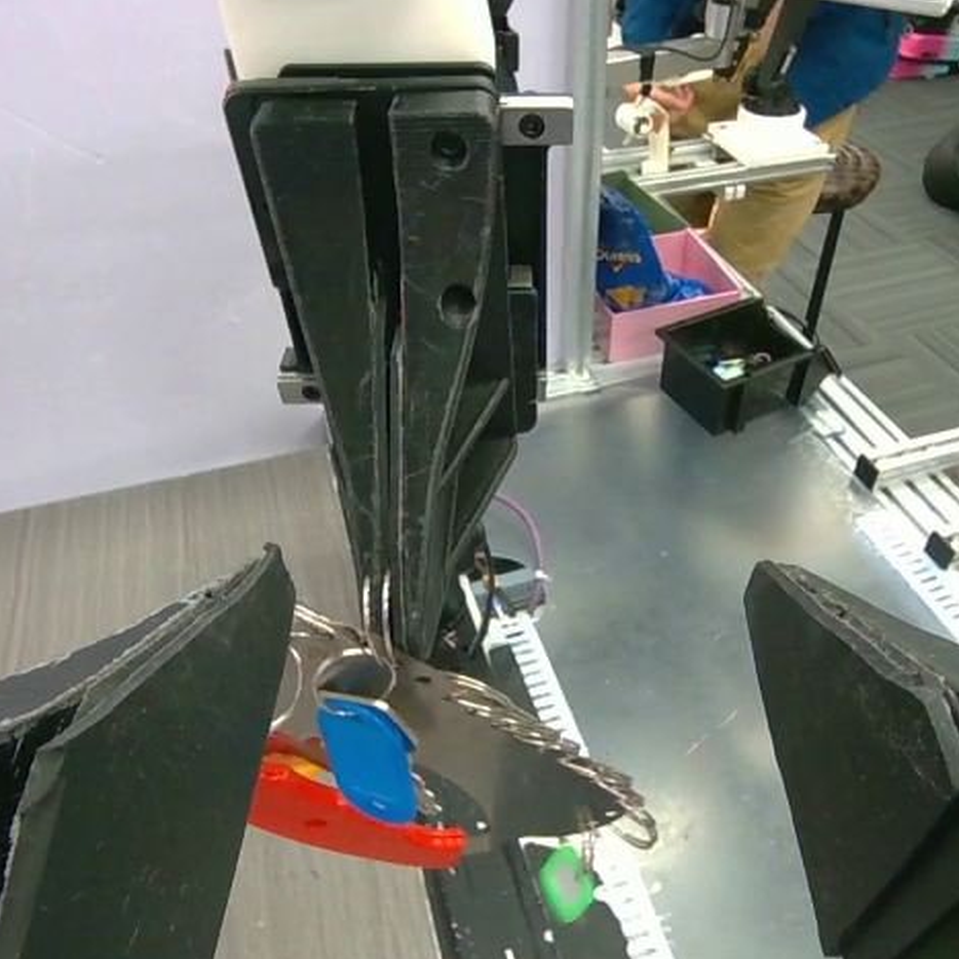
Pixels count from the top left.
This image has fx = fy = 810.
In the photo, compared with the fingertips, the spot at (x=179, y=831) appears lower.
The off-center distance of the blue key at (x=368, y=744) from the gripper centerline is 4 cm to the left.
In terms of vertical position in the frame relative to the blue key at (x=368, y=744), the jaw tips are further up.
